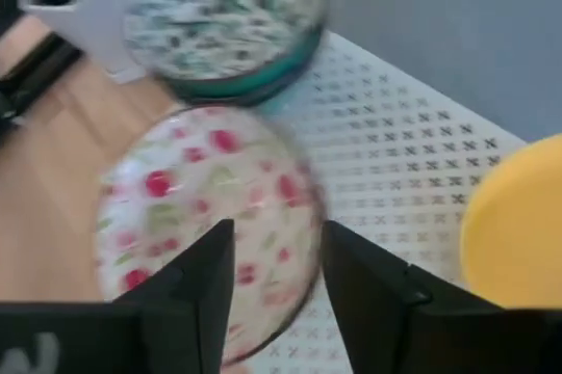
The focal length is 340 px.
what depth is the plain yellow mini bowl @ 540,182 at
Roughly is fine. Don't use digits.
Eight inches
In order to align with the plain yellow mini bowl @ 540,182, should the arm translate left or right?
Right
